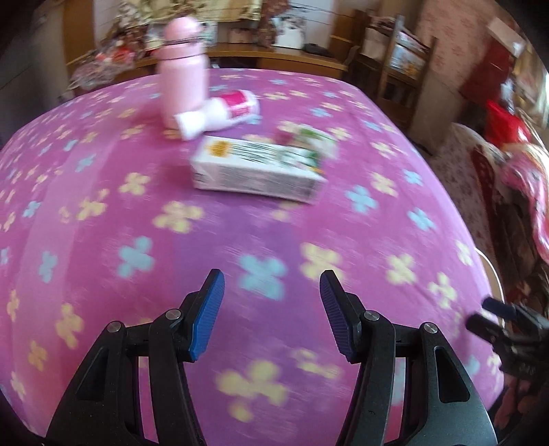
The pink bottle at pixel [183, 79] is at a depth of 0.20 meters.
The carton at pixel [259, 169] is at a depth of 0.18 meters.
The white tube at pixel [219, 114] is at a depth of 0.24 meters.
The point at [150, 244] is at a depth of 0.16 meters.
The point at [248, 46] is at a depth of 1.00 meters.
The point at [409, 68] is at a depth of 0.87 meters.
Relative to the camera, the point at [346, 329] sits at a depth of 0.07 meters.
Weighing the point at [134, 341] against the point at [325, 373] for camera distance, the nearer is the point at [134, 341].
